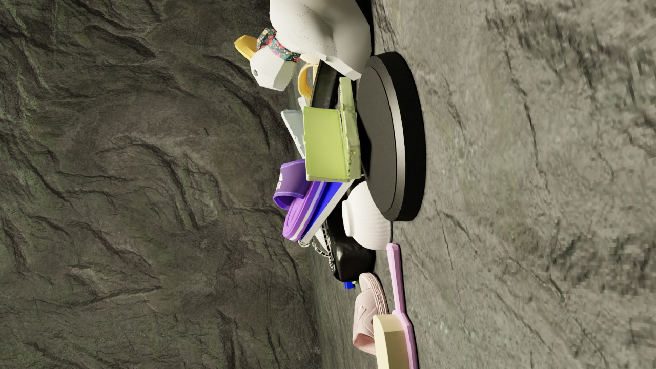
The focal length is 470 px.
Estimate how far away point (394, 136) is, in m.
0.676
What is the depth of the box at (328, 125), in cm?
73.0
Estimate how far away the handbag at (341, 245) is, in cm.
94.0
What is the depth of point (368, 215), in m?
0.737
